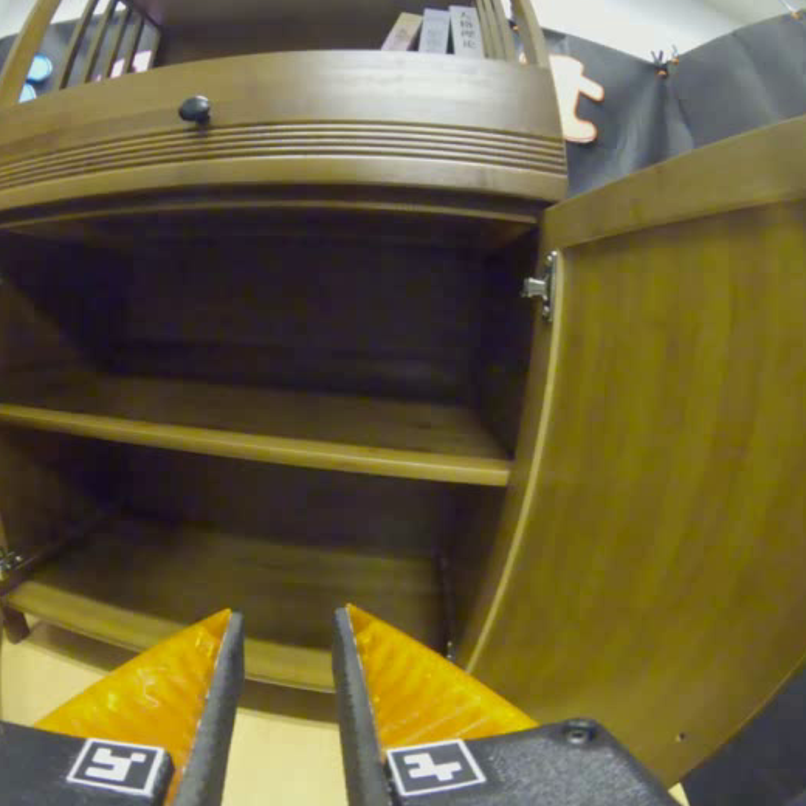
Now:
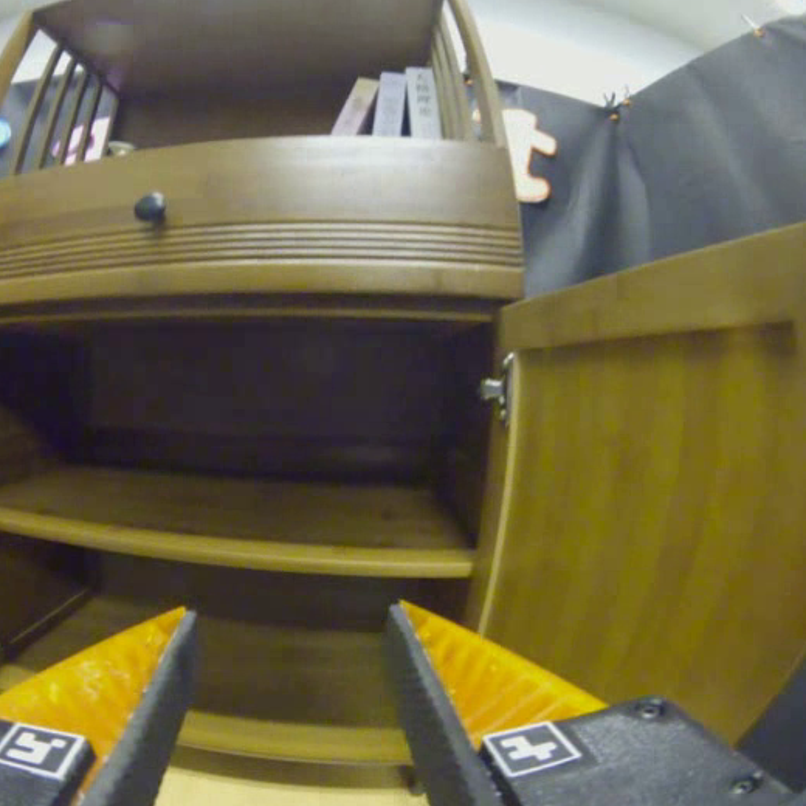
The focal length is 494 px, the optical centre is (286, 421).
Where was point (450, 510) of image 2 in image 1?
[486, 426]
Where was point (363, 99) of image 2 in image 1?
[407, 31]
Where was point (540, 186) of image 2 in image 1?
[587, 129]
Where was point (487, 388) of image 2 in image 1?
[530, 286]
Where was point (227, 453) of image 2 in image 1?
[264, 366]
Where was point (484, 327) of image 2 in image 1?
[526, 234]
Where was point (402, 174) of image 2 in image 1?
[446, 85]
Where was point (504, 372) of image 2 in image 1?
[547, 270]
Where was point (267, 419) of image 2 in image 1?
[306, 333]
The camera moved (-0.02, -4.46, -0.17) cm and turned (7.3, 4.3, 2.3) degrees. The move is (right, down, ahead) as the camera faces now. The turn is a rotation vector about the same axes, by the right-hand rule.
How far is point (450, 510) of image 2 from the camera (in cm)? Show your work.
Same point in image 1: (486, 426)
Lens distortion: too large to triangulate
Depth ≈ 48.3 cm
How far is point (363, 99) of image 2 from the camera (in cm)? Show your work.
Same point in image 1: (407, 31)
Lens distortion: too large to triangulate
Depth ≈ 54.3 cm
